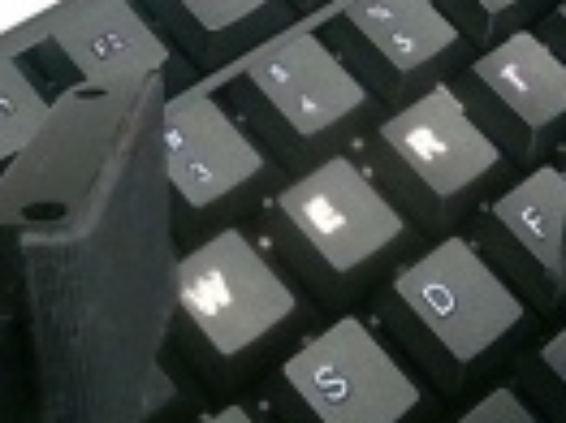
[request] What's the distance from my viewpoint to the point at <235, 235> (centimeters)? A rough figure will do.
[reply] 13 centimeters
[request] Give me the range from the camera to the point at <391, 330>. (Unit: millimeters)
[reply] 126 millimeters
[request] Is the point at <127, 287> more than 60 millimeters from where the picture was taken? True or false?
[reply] true
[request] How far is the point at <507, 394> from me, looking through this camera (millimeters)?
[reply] 120 millimeters
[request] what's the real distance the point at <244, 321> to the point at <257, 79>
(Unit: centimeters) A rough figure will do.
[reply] 4 centimeters
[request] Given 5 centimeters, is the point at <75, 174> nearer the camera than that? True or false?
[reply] false
